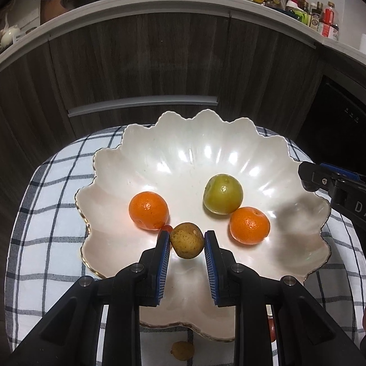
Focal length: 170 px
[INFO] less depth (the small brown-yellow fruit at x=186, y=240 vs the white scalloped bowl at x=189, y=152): the small brown-yellow fruit
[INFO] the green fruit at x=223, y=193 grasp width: 4 cm
